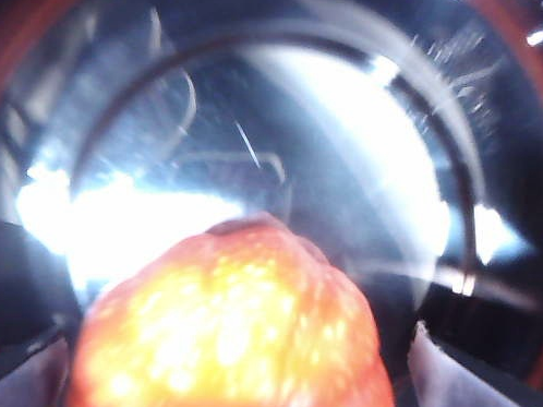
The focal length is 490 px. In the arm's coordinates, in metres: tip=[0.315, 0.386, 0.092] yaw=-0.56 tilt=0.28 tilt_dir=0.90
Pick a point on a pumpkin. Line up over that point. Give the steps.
Pumpkin: pixel (231, 358)
Spot straight below the gripper: (239, 341)
Offset right in the image ≈ -0.003 m
Offset up in the image ≈ 0.007 m, ignoring height (the point only appears below the landing spot because of the viewpoint)
Image right, in the arm's axes = (cos(yaw), sin(yaw)) = (cos(-0.56), sin(-0.56)) = (0.847, -0.531)
Image up, in the arm's axes = (-sin(yaw), cos(yaw)) = (0.531, 0.847)
Move = offset right * image right + offset up * image up = -0.003 * (0.847, -0.531) + 0.007 * (0.531, 0.847) = (0.001, 0.008) m
Goal = tip + move = (0.315, 0.386) + (0.001, 0.008) = (0.316, 0.394) m
Distance to move = sqrt(0.001^2 + 0.008^2) = 0.008 m
Lined up before the move (within 0.02 m)? 0.008 < 0.02, so yes
